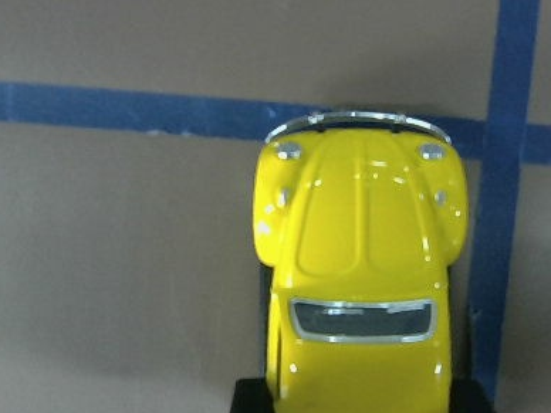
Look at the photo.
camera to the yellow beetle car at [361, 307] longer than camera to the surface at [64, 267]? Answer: nope
